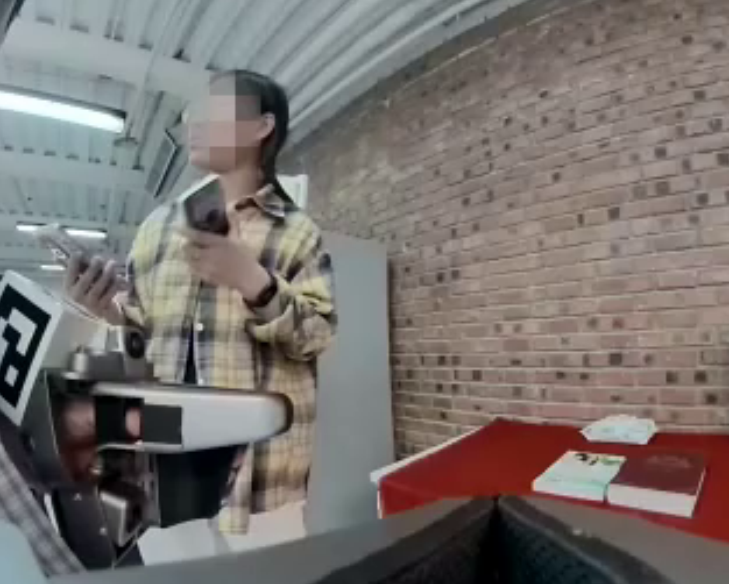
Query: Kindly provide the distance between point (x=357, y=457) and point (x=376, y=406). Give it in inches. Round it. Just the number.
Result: 9
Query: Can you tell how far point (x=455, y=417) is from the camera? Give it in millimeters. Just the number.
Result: 1336
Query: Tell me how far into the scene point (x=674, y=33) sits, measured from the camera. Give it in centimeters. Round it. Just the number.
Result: 74
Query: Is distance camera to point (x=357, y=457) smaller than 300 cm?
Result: yes
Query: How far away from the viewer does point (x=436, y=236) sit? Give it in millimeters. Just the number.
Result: 1490
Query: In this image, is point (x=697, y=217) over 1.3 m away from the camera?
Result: no
